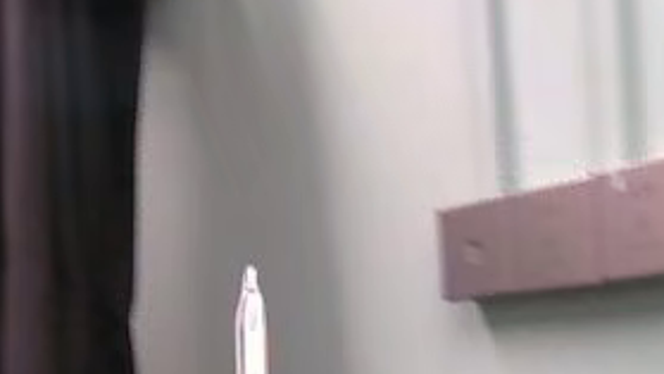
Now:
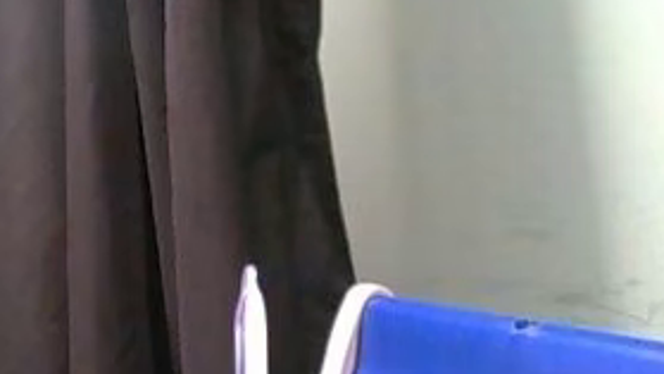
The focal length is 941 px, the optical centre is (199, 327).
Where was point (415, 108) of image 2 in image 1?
[214, 371]
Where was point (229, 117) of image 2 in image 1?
out of view
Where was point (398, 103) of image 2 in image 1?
[200, 364]
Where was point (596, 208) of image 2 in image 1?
out of view
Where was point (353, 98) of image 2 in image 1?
[160, 351]
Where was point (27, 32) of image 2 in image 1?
out of view
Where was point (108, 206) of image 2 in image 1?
out of view
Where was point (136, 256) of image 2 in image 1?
out of view
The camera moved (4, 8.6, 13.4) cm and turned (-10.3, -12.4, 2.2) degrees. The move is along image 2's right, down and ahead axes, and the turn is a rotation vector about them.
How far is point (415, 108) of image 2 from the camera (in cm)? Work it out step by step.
Match in image 1: (214, 371)
Lens distortion: small
With the camera's turn undone = (214, 371) rotated by (10.3, 12.4, -2.2) degrees = (422, 195)
Disparity in y = 195 - 108 = 87 px
Pixels from centre = 195 - 327 = -132 px
Depth = (focal length * move down - pixels from centre * move ahead) / disparity = (941 * 8.6 - (-132) * 13.4) / 87 = (8092.6 - (-1768.8)) / 87 = 9861.4 / 87 = 113.3 cm
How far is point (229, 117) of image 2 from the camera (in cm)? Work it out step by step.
Match in image 1: out of view, so can't triangulate
Depth by eye ≈ 90.0 cm
